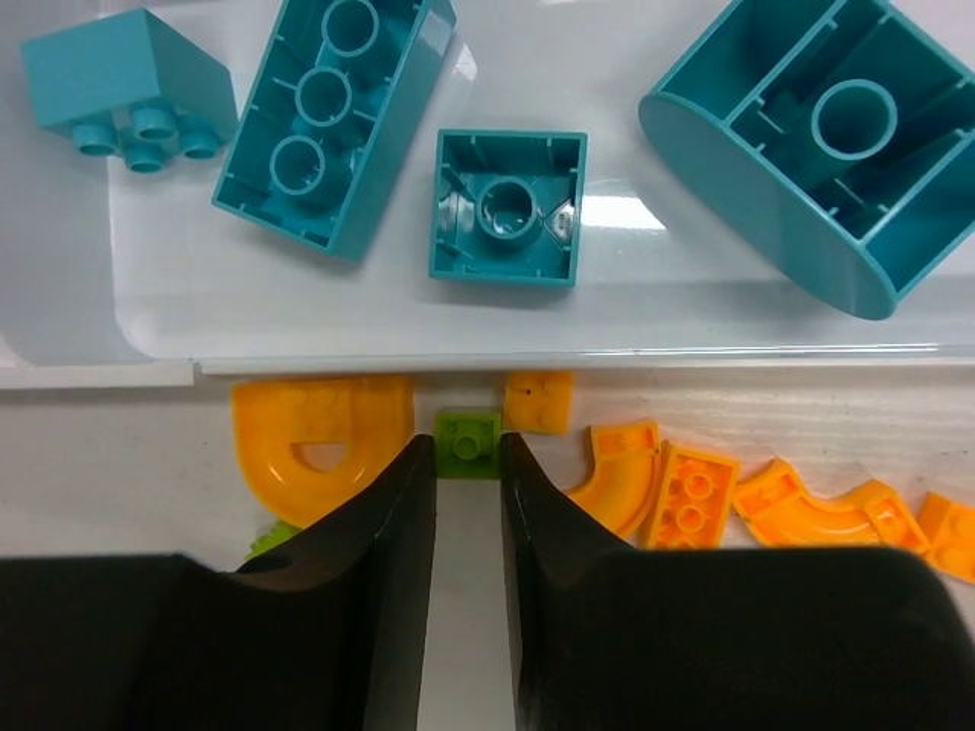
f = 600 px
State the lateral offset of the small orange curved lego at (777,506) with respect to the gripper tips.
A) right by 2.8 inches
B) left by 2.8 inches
A
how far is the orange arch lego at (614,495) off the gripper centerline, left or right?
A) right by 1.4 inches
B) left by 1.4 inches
A
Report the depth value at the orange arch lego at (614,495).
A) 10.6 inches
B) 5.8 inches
B
